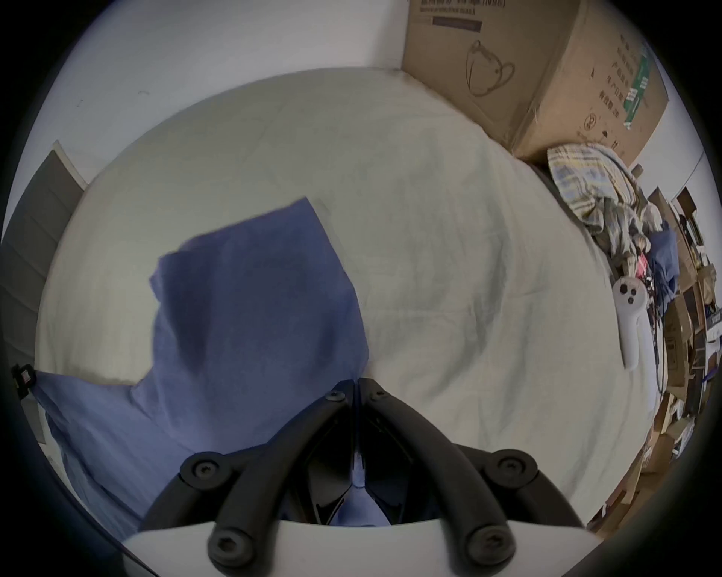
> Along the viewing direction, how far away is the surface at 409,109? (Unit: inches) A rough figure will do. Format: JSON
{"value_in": 11}
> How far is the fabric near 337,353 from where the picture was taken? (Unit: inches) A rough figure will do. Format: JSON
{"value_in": 5}
